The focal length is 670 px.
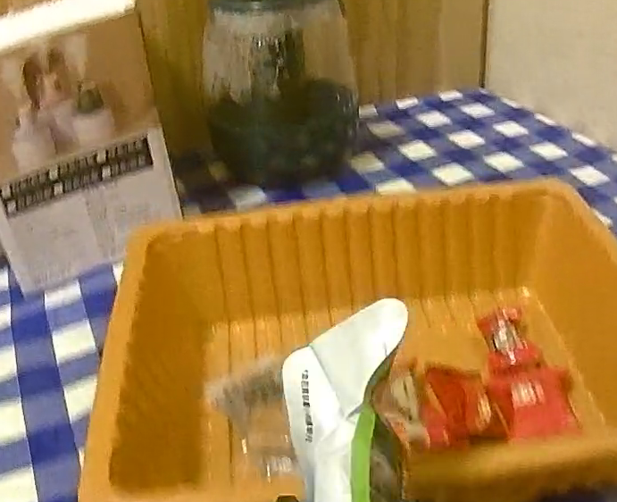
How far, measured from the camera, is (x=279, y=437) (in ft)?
0.951

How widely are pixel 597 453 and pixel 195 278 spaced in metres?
0.257

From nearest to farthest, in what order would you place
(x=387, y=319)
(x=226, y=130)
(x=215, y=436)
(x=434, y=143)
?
1. (x=387, y=319)
2. (x=215, y=436)
3. (x=226, y=130)
4. (x=434, y=143)

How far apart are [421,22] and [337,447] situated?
0.618 m

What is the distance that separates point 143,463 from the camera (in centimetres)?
27.0

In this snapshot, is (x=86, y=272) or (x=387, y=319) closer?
(x=387, y=319)

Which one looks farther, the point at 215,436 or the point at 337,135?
the point at 337,135

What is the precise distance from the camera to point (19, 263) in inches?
17.89

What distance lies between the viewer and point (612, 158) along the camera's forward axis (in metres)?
0.577

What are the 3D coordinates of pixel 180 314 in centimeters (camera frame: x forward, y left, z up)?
(38.8, 7.6, -3.6)

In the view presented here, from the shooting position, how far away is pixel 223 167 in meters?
0.601

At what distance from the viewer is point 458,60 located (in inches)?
28.52

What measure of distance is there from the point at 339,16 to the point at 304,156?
0.387 ft

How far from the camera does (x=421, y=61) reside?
27.65 inches

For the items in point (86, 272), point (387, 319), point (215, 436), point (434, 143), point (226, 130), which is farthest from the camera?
point (434, 143)

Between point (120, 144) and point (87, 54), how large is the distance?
0.228 feet

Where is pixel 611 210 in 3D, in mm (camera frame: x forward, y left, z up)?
(503, -244, 39)

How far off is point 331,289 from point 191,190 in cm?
21.4

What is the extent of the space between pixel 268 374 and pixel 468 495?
123 millimetres

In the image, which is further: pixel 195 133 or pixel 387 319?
pixel 195 133

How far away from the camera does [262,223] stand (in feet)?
1.297

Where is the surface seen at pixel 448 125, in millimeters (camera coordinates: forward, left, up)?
(653, -138, 129)

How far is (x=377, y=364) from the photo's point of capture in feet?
0.511
